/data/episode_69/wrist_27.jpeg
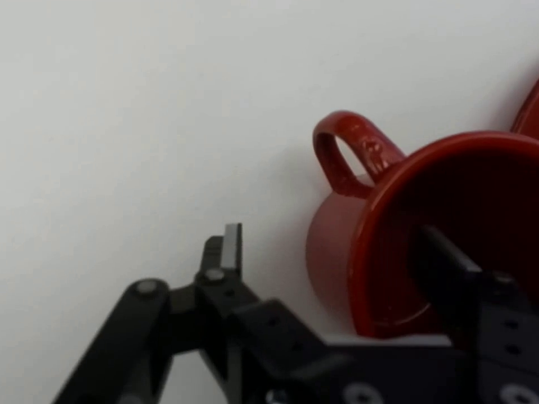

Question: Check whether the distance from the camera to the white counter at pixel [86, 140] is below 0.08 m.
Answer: no

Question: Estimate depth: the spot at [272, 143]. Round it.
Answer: 0.20 m

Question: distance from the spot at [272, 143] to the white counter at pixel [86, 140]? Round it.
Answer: 0.09 m

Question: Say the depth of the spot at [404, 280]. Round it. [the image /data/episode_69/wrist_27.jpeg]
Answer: 0.21 m

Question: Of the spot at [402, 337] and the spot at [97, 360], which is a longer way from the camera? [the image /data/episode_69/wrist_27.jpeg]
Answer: the spot at [402, 337]

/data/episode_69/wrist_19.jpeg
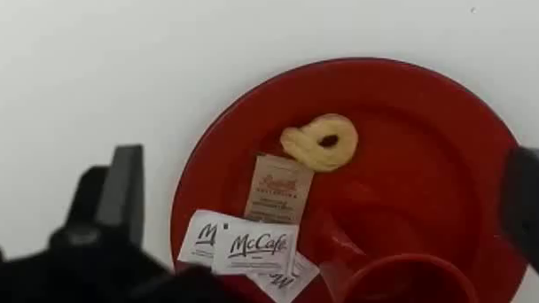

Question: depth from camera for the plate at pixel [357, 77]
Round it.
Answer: 0.45 m

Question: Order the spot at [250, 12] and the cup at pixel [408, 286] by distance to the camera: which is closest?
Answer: the spot at [250, 12]

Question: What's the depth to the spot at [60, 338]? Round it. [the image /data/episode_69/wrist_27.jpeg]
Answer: 0.19 m

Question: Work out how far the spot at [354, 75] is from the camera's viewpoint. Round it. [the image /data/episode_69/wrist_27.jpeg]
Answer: 0.21 m

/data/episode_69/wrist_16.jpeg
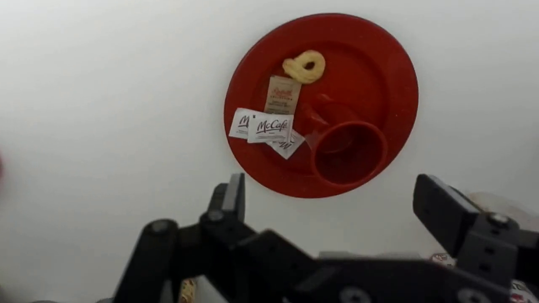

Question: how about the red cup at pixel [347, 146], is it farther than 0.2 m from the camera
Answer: yes

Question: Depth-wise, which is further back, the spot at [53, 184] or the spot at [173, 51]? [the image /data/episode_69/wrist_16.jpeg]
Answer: the spot at [53, 184]

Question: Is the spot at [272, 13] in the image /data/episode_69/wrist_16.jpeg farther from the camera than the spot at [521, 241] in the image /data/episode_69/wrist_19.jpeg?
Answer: yes

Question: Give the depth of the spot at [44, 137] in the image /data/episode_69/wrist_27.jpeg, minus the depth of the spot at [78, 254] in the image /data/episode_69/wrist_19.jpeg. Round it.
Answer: 0.08 m

